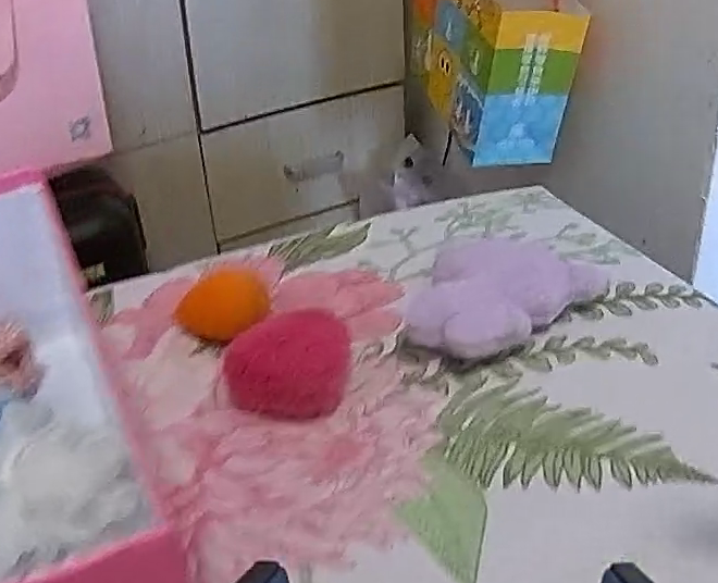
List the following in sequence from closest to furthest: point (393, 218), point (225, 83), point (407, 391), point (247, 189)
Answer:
point (407, 391), point (393, 218), point (225, 83), point (247, 189)

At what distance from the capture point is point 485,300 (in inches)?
16.08

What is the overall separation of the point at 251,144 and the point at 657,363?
35.41 inches

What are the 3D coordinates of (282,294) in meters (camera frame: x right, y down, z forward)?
(-0.046, 0.001, 0.489)

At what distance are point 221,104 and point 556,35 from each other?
528 millimetres

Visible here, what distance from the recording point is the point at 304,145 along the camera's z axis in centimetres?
125.4

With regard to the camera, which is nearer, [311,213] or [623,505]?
[623,505]

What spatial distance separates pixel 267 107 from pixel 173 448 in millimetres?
889

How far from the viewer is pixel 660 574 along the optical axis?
0.294 m

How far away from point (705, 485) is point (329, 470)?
17.1cm

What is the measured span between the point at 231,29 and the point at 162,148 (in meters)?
0.194

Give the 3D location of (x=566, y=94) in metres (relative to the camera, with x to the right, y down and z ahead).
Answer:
(0.226, -0.224, 0.869)

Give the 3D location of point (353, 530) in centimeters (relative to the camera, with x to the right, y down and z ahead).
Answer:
(-0.3, 9.9, 32.8)

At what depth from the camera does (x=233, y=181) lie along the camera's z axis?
1.222 meters

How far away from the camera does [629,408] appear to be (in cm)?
38.2

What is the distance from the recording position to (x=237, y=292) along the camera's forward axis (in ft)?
1.426

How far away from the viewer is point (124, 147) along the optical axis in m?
1.110

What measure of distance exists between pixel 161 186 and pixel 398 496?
91.0cm

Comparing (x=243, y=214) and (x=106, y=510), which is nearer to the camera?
(x=106, y=510)

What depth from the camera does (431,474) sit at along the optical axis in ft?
1.159

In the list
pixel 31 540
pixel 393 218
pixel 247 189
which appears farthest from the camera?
pixel 247 189

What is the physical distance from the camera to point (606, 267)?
501mm

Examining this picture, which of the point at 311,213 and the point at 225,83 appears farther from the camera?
the point at 311,213
